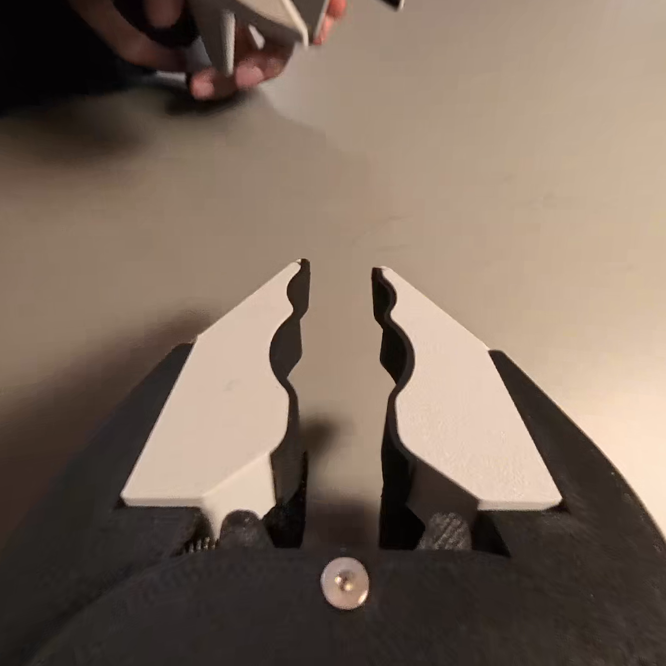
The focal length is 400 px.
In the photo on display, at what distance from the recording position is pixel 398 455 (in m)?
0.074

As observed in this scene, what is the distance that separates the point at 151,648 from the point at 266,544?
0.056 feet

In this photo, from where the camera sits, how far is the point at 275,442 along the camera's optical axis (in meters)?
0.075

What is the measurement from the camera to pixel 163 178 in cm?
23.7

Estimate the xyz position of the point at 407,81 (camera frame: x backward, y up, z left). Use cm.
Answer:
(-25.9, 16.9, -5.0)

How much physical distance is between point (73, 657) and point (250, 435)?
36 millimetres

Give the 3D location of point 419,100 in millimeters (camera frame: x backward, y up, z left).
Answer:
(-252, 152, -57)

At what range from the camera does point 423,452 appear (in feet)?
0.239

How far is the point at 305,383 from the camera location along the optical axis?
0.185 m

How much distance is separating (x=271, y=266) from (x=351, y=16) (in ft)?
0.737

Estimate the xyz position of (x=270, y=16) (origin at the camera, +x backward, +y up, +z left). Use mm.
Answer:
(-129, 107, 21)

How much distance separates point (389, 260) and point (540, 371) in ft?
0.291

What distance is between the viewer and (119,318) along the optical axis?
0.665 ft

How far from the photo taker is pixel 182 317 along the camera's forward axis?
0.201m

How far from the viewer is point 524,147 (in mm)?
232

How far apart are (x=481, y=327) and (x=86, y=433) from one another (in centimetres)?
18.3

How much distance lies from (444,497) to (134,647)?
4.6 cm

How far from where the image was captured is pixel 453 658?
47 mm
